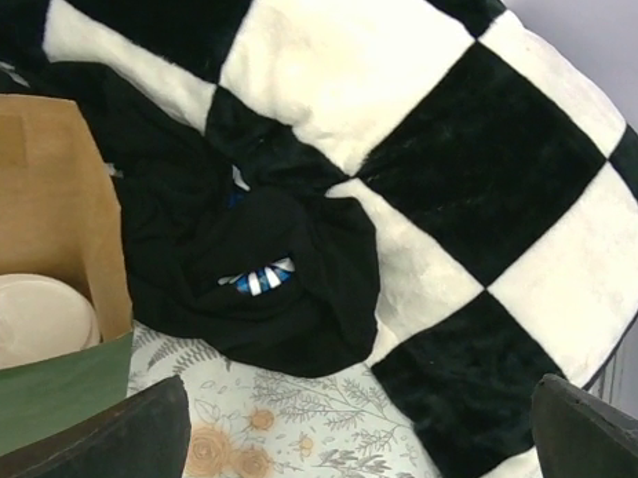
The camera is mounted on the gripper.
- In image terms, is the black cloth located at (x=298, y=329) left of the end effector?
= Yes
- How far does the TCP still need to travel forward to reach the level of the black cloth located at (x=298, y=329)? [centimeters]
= 22.6
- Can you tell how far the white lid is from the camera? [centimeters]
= 35.0
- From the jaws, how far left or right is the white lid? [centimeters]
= left: 20.5
